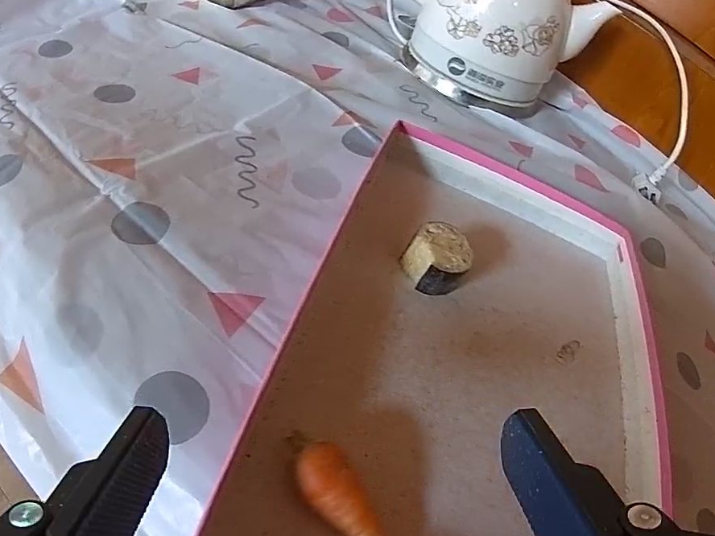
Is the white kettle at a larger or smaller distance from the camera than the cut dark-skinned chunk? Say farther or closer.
farther
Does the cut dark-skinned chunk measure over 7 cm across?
no
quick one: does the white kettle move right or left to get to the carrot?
left
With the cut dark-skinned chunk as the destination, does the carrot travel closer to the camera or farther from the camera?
farther
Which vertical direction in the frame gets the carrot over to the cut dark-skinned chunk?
up
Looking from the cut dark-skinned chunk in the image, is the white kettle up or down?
up
